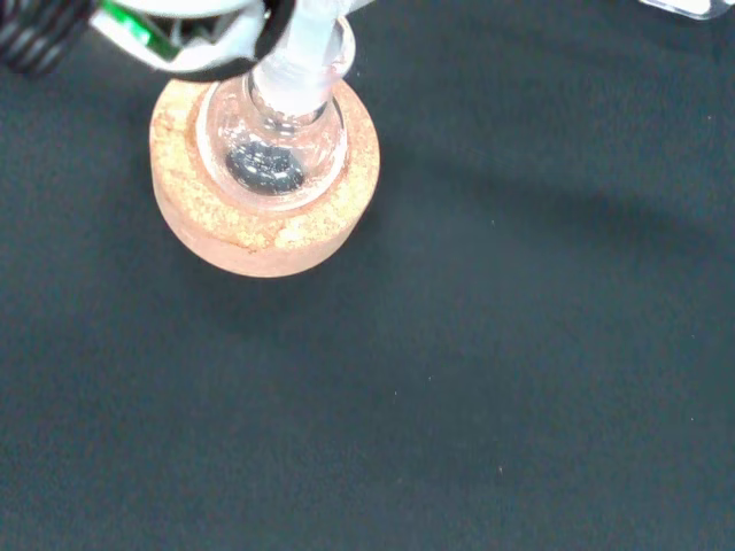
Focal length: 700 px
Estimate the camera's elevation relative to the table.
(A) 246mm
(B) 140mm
(A) 246mm
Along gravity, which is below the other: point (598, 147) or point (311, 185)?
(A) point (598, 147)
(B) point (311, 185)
(A) point (598, 147)
